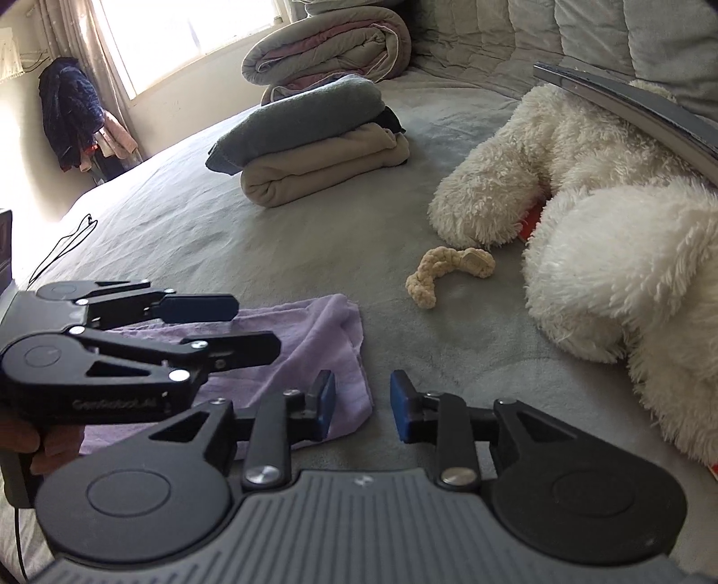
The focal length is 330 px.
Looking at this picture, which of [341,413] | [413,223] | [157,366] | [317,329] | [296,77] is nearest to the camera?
[157,366]

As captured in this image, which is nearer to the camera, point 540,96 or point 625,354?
point 625,354

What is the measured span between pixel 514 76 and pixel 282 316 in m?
0.480

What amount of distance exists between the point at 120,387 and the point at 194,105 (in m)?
2.774

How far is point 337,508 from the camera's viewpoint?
4.9 centimetres

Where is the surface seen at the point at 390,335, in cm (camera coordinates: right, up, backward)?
(1.6, -2.0, -18.6)

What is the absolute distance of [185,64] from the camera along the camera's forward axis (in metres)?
1.850

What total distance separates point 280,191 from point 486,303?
0.275 metres

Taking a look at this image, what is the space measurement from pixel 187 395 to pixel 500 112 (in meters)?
0.455

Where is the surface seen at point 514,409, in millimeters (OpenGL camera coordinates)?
(41, -30, -81)

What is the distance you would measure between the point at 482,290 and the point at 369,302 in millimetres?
70

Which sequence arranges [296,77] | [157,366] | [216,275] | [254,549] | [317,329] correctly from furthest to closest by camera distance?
[296,77], [216,275], [317,329], [157,366], [254,549]

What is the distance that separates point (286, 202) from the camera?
1.224 feet

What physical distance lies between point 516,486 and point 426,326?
0.134m

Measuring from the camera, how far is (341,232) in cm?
28.2

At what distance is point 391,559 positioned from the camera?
0.038m

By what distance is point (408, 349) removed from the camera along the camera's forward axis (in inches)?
6.93

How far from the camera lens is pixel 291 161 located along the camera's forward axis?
0.340 m

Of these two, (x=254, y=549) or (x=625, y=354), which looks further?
(x=625, y=354)

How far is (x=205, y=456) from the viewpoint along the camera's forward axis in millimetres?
61

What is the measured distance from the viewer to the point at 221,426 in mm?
75

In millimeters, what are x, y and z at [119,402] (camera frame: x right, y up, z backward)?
(-83, -35, -88)

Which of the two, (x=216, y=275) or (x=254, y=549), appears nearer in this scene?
(x=254, y=549)
